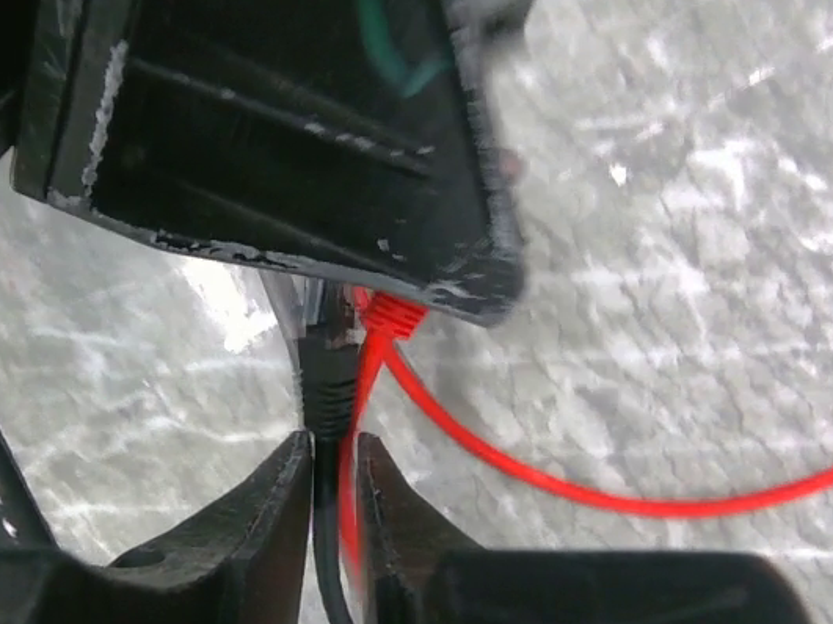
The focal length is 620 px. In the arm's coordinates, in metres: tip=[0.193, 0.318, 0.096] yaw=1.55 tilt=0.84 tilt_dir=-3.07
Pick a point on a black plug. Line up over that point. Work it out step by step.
Black plug: at (330, 375)
Where the gripper would land: (331, 448)
Offset right in the image ≈ 0.004 m
Offset up in the image ≈ 0.019 m
Image right, in the arm's axes = (cos(yaw), sin(yaw)) = (cos(1.55), sin(1.55)) = (0.021, 1.000)
Image up, in the arm's axes = (-sin(yaw), cos(yaw)) = (-1.000, 0.021)
Move = offset right · image right + offset up · image up = 0.004 · (0.021, 1.000) + 0.019 · (-1.000, 0.021) = (-0.019, 0.004) m
Target = tip + move = (0.193, 0.318) + (-0.019, 0.004) = (0.174, 0.322) m
Distance to move = √((-0.019)² + 0.004²) = 0.019 m
Lined up before moving (within 0.02 m)? 0.019 < 0.02, so yes
